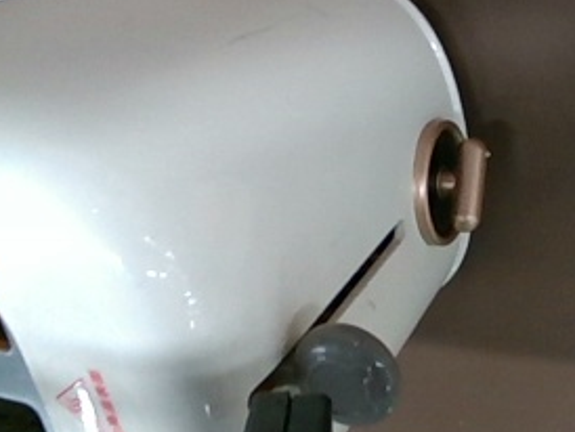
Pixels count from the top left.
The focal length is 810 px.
From the viewpoint of this photo, the round brass-rimmed knob located at (x=450, y=177) is 10.0 in away.
distance from the toaster button located at (x=353, y=374) to the surface at (x=250, y=87) is roughly 2.9 in
The range from the camera to the toaster button located at (x=353, y=374) is 7.0 in.
The picture puts the surface at (x=213, y=61) at a depth of 8.0 in.
Measured from the camera, the surface at (x=439, y=303) is 12.9 in away.
Between the surface at (x=97, y=298) and the surface at (x=250, y=87), the one that comes first in depth is the surface at (x=97, y=298).
The depth at the surface at (x=345, y=131) is 8.5 in.
Comparing the surface at (x=87, y=290) with the surface at (x=452, y=336), the nearer to the camera is the surface at (x=87, y=290).
